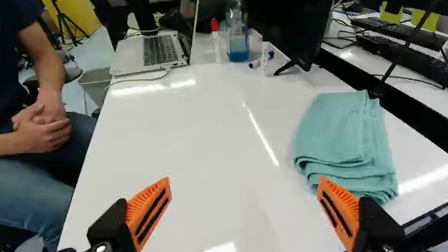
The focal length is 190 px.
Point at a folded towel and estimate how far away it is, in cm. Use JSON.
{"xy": [342, 142], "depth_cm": 29.5}
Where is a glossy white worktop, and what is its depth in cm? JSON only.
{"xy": [211, 126], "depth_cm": 37.6}
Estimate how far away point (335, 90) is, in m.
0.466
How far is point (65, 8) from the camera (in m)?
3.061
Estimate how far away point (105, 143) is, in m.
0.348
